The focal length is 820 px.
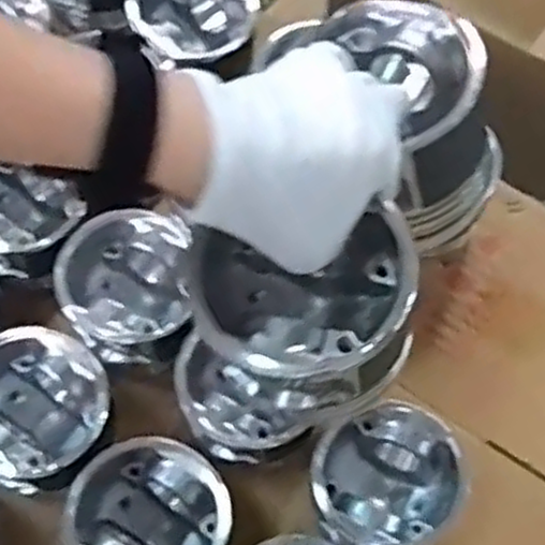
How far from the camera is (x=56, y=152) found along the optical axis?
34.2cm

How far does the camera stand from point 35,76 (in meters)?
0.324

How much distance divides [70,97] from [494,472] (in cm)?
49.9

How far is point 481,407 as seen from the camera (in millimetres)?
710

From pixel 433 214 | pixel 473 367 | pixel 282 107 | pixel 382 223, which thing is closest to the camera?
pixel 282 107

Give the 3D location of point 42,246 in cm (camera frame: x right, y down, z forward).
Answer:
(-18.3, -2.0, 68.0)

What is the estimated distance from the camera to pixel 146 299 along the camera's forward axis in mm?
713

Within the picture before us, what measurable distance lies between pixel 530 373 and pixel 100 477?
14.88 inches

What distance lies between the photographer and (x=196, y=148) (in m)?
0.349

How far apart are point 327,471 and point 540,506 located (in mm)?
188

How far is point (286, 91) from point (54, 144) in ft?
0.364

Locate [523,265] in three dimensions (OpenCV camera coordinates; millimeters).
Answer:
(237, -7, 768)

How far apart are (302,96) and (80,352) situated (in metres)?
0.323

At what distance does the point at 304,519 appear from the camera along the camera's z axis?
64.8 cm

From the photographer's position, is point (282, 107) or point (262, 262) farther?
point (262, 262)

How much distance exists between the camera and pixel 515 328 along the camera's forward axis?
2.418ft

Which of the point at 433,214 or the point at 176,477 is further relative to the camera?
the point at 176,477

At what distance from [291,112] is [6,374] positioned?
1.259ft

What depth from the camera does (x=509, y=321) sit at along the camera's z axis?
741 mm

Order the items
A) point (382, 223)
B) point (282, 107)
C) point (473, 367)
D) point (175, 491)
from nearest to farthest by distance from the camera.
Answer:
point (282, 107)
point (382, 223)
point (175, 491)
point (473, 367)

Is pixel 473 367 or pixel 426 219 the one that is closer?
pixel 426 219

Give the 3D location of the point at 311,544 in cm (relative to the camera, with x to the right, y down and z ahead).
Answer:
(2.7, 19.2, 56.9)

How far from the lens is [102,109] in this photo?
34.1 cm
